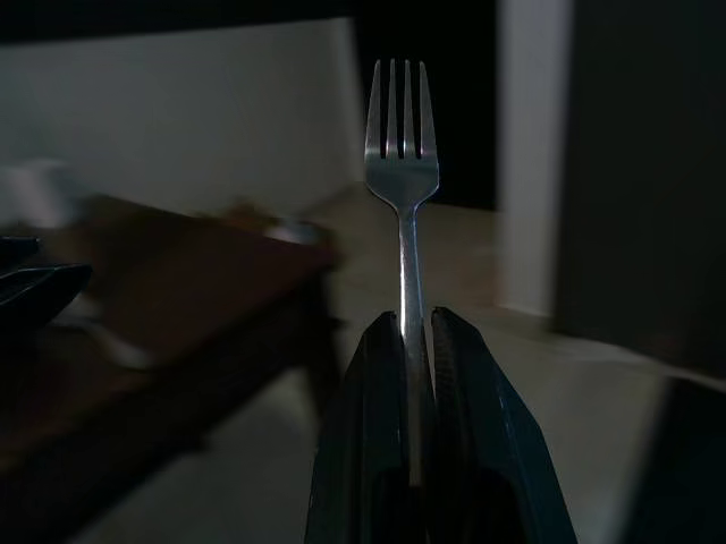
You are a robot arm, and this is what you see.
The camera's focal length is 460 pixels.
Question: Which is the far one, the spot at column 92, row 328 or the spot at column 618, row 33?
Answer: spot at column 618, row 33

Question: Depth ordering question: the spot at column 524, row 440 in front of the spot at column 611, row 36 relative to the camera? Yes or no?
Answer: yes

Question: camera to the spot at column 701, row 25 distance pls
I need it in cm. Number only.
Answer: 80.5

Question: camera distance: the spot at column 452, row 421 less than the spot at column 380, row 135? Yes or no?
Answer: yes

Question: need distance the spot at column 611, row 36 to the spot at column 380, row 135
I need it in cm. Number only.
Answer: 97.4

